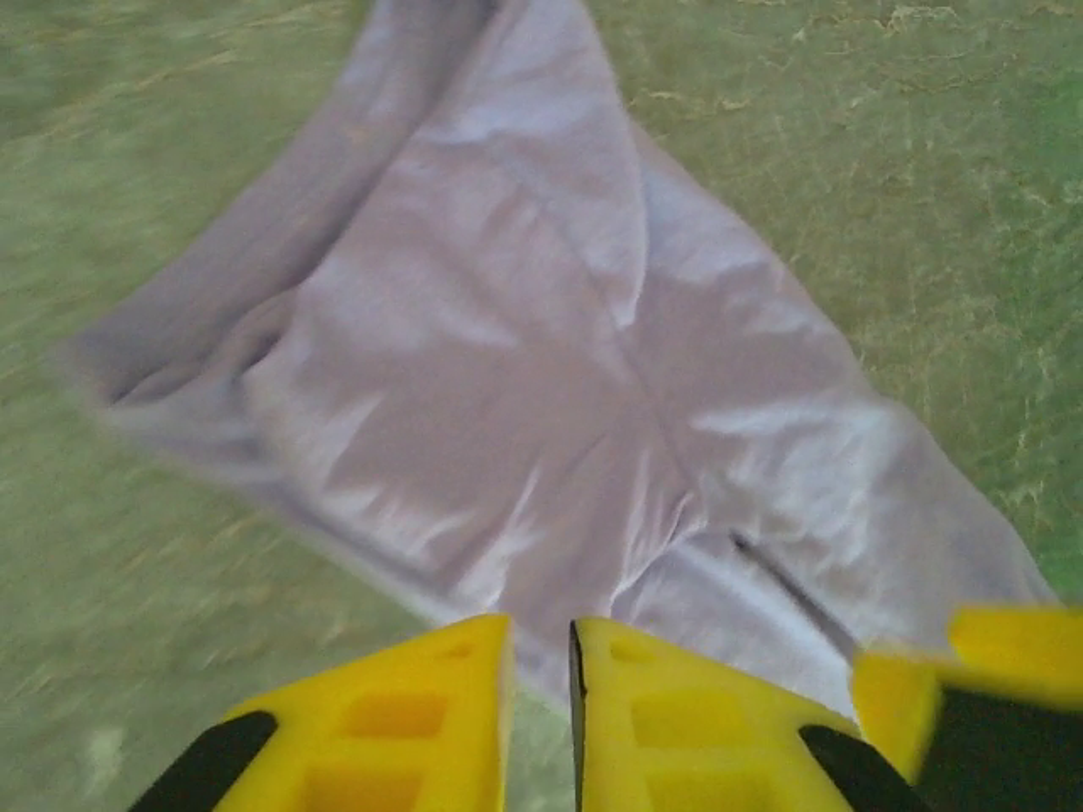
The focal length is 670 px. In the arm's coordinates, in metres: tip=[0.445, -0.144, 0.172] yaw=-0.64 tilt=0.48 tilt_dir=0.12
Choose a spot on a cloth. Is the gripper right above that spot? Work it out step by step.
Cloth: pixel (476, 339)
Going straight down, the gripper lands at: (395, 459)
Error right in the image ≈ 0.033 m
Error up in the image ≈ 0.039 m
Image right, in the arm's axes = (cos(yaw), sin(yaw)) = (cos(-0.64), sin(-0.64)) = (0.802, -0.597)
Image up, in the arm's axes = (-sin(yaw), cos(yaw)) = (0.597, 0.802)
Move = error right × image right + error up × image up = 0.033 × (0.802, -0.597) + 0.039 × (0.597, 0.802) = (0.050, 0.012) m
Target = tip + move = (0.445, -0.144) + (0.050, 0.012) = (0.495, -0.132) m
Length of the move = √(0.050² + 0.012²) = 0.051 m
Lined up (within 0.02 m)? 0.051 ≥ 0.02, so no
